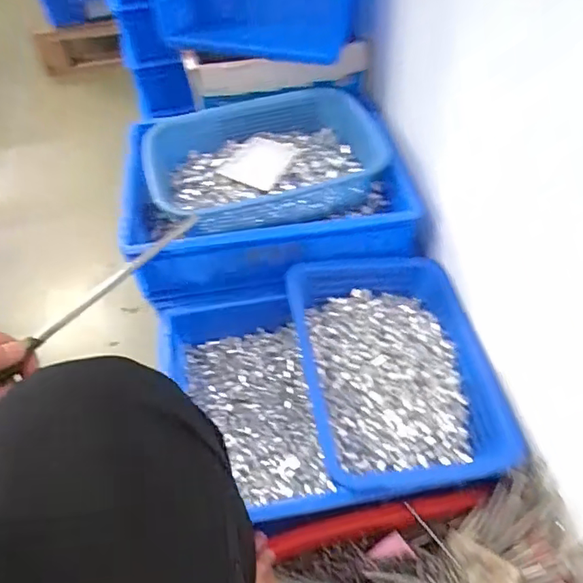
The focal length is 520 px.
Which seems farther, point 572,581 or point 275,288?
point 275,288

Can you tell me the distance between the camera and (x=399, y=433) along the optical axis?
2.087ft

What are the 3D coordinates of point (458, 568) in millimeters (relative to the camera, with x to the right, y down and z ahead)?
(191, 316, 589)

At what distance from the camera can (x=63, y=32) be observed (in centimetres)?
160.9

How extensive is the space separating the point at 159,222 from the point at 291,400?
1.009 ft

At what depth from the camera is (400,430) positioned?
2.093 ft

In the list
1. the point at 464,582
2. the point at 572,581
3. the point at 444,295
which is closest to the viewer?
the point at 572,581

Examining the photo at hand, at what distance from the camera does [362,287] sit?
2.482 feet

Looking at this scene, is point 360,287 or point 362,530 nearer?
point 362,530

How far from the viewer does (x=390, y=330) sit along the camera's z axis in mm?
733

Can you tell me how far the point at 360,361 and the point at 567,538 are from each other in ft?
1.006

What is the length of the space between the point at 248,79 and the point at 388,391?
53.4 cm

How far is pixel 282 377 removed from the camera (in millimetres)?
761

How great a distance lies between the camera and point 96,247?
1.109 metres

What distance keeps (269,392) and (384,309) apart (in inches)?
8.10

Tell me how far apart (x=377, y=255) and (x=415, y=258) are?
5.6 cm

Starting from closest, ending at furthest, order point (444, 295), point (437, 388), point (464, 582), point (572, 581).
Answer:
point (572, 581), point (464, 582), point (437, 388), point (444, 295)

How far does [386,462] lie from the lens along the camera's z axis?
619 millimetres

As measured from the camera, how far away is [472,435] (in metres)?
0.646

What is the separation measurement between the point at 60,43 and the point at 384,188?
1.368 metres

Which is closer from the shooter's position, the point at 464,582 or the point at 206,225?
the point at 464,582

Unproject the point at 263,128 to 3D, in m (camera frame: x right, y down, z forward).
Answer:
(-0.047, -0.276, 0.877)

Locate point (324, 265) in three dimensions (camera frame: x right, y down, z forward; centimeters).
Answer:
(4.7, -3.7, 73.5)
